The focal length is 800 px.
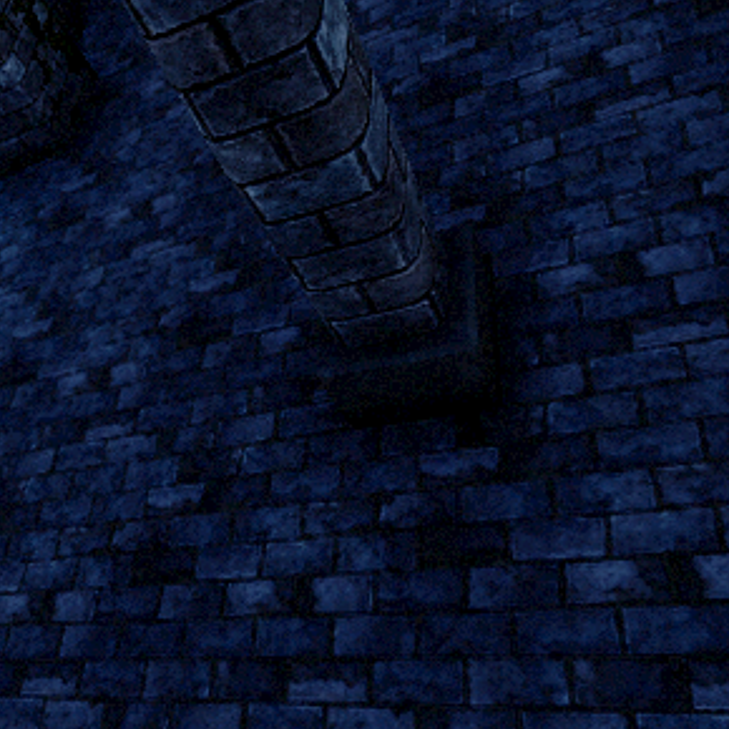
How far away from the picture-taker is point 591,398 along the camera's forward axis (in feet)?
12.1

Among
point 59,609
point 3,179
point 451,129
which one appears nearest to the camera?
point 59,609

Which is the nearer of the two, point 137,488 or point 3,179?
point 137,488

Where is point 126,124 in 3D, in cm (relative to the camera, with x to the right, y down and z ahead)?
(-201, -199, 656)

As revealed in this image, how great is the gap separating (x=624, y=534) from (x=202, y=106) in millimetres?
2239

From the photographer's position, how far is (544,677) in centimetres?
309

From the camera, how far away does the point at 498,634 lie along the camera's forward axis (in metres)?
3.23

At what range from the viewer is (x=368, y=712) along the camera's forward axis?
3204 millimetres

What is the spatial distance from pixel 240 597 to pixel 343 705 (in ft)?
2.37

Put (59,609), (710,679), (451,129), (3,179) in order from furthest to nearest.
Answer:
(3,179) > (451,129) > (59,609) > (710,679)

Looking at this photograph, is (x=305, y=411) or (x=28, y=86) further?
(x=28, y=86)

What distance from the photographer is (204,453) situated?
14.0 feet

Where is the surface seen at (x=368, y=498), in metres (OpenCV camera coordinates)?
(-0.01, 0.63, 3.77)

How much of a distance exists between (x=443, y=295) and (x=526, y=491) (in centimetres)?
89

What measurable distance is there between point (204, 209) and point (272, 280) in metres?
1.02

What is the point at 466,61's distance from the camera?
17.5ft

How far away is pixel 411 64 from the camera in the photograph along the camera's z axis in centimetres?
555

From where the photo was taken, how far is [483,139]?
4877mm

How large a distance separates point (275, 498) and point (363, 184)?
1725 millimetres

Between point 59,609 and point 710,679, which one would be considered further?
point 59,609

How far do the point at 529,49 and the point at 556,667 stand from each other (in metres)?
3.65

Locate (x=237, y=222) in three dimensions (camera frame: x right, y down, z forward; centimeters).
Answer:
(-87, -92, 528)

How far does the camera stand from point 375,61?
5.71 meters
